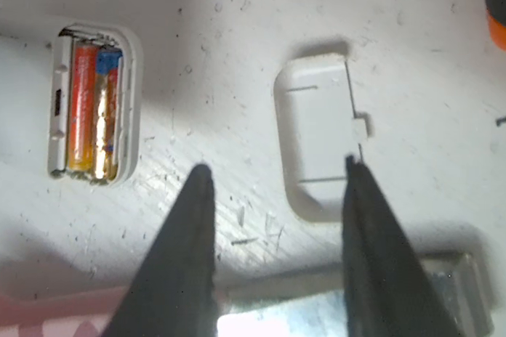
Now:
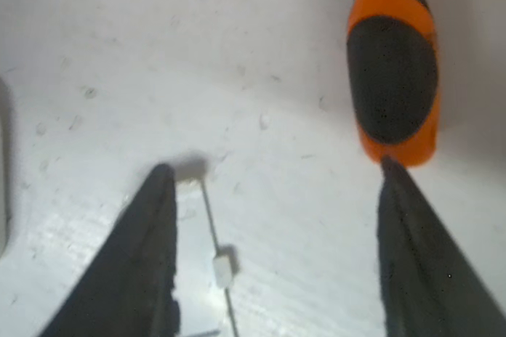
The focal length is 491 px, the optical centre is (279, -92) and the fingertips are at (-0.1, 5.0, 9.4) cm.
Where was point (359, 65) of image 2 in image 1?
out of view
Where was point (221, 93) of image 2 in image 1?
out of view
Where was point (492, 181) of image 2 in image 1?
out of view
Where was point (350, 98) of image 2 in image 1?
out of view
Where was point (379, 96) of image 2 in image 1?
out of view
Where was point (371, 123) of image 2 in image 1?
[500, 12]
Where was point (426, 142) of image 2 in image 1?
out of view
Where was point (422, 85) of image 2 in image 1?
out of view
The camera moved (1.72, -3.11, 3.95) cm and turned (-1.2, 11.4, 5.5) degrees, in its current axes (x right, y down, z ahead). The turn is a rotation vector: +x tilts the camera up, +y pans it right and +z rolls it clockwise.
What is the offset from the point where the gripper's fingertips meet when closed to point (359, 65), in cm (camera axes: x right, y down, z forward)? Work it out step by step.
Same point in image 1: out of view, so can't triangulate
Depth by eye ~ 13.6 cm
Right of the camera ~ 2.2 cm
Down from the camera ~ 4.1 cm
From the fingertips = (right, down, depth) - fingertips = (2.2, 4.1, 13.6) - (-0.1, 5.0, 9.4) = (2.3, -0.9, 4.2) cm
Between the fingers? no
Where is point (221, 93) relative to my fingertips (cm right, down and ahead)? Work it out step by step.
Same point in image 1: out of view, so can't triangulate
Depth by eye ~ 16.2 cm
Right of the camera ~ -1.9 cm
Down from the camera ~ 5.7 cm
From the fingertips = (right, down, depth) - fingertips = (-1.9, 5.7, 16.2) - (-0.1, 5.0, 9.4) = (-1.8, 0.7, 6.8) cm
Between the fingers? no
